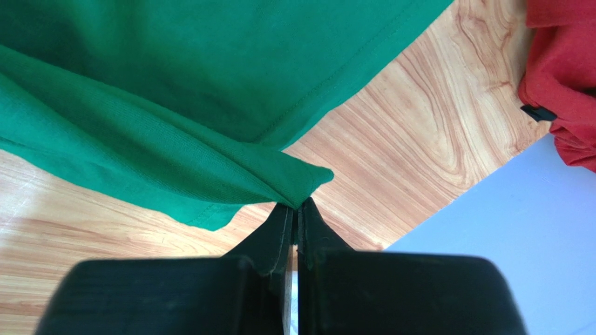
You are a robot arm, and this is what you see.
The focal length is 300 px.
(1) the depth at the spot at <77, 253> in millimetres? Return JSON.
Solution: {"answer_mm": 205}
(2) Looking at this photo, what's the depth of the spot at <331, 206> in millimetres? Return JSON.
Solution: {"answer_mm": 253}
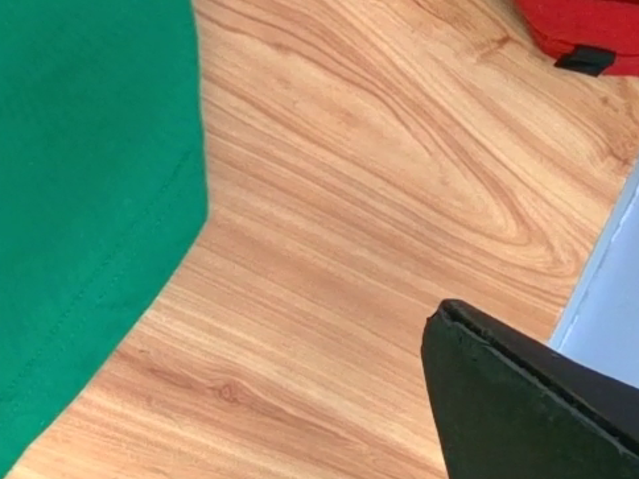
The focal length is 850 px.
(3) the depth at the spot at <176, 404> in millimetres? Return JSON.
Solution: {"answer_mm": 308}
(4) Looking at this photo, what's the depth of the spot at <573, 189> in millimetres? Return JSON.
Solution: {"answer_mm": 397}
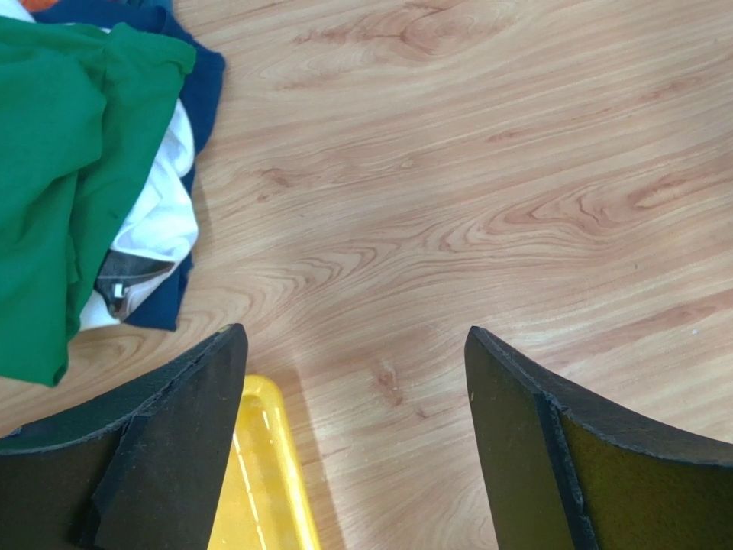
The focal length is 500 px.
(5) the depth at the spot at <372, 98> in millimetres? Return JSON.
Solution: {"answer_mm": 403}
(6) Looking at this photo, what's the depth of the spot at <25, 69> in millimetres? Return JSON.
Solution: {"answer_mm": 243}
